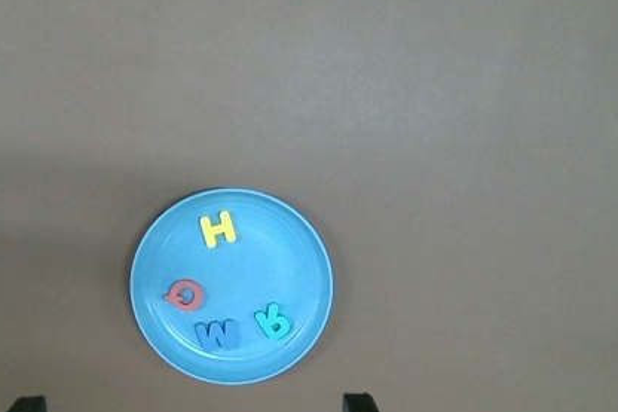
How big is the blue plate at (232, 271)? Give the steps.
Real span ≈ 19.6 cm
Edges: (131, 286), (332, 286)
Span in the image = 332 − 131 = 201 px
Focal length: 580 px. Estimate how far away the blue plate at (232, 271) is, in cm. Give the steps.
Depth = focal length × real span ÷ span in the image = 580 × 19.6 ÷ 201 = 56.6 cm
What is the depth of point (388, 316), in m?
0.583
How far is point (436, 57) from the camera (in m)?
0.548
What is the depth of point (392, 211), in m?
0.569
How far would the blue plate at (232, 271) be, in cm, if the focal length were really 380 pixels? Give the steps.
Depth = focal length × real span ÷ span in the image = 380 × 19.6 ÷ 201 = 37.1 cm
